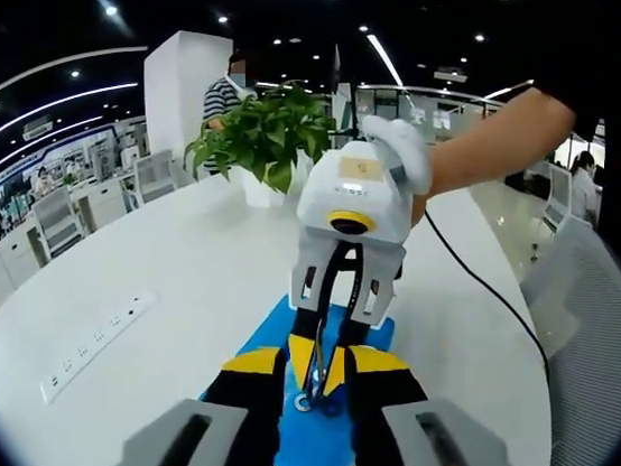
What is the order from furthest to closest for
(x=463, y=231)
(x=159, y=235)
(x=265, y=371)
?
(x=159, y=235)
(x=463, y=231)
(x=265, y=371)

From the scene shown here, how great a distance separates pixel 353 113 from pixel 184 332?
1907 mm

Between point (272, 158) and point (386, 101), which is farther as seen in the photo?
point (386, 101)

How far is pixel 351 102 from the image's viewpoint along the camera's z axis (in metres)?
1.680

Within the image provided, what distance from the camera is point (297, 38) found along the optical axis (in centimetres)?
315.9

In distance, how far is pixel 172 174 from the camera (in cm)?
220.3

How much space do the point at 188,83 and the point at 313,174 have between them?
3.367m

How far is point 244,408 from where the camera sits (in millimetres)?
59

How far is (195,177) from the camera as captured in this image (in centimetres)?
51.2

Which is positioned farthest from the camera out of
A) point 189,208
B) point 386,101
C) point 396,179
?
point 386,101

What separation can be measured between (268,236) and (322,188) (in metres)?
0.384

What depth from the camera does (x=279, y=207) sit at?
647mm

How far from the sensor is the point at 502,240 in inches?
77.97

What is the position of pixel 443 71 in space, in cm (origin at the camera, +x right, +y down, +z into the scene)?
(303.1, -378.4, 387.5)

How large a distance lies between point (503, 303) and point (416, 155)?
0.323 m

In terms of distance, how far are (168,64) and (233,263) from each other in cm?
340.2

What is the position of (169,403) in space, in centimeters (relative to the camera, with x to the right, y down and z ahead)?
(-15.0, 17.8, 16.7)

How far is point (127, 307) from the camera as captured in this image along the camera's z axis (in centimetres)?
29.3

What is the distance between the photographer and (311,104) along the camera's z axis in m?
0.543

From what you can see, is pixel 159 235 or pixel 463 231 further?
pixel 159 235

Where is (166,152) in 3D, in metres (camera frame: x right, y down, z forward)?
(-1.526, -0.863, 2.080)

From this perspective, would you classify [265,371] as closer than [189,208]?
Yes

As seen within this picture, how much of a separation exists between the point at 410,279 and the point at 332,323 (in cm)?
18.1
